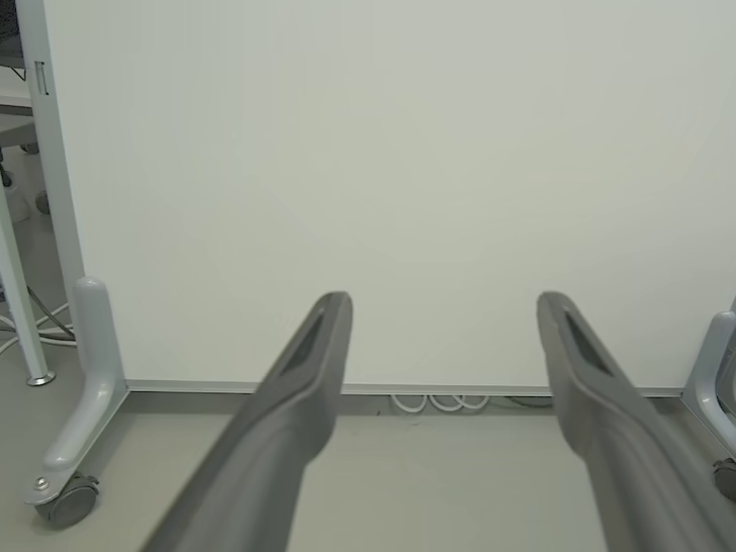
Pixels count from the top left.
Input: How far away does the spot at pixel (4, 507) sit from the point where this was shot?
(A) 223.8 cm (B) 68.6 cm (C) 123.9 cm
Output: B
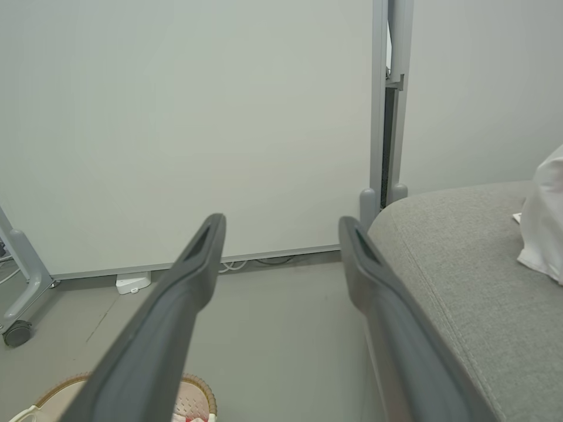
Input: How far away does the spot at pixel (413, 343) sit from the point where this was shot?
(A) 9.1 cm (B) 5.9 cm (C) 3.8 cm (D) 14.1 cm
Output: B
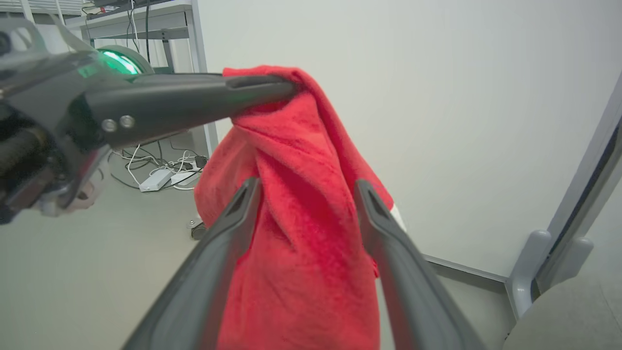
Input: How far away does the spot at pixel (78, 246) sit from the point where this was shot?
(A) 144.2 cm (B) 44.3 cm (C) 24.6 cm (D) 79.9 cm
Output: D
